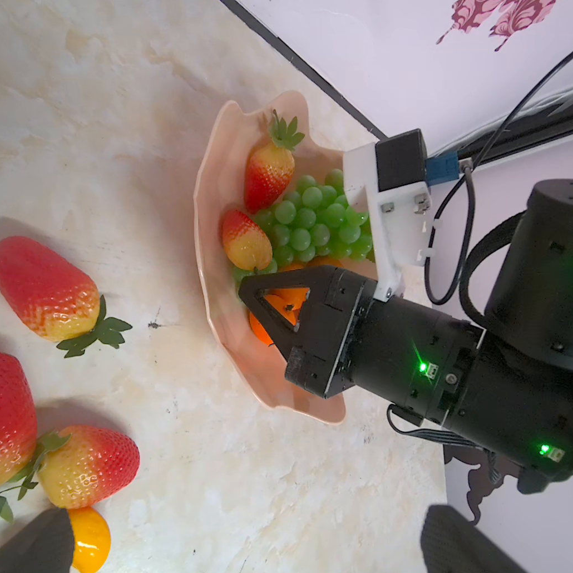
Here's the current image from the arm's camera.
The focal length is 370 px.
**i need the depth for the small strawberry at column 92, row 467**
~0.198 m

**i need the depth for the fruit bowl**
~0.278 m

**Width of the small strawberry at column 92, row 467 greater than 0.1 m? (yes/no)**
no

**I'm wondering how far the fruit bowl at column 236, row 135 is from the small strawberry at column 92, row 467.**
~0.230 m

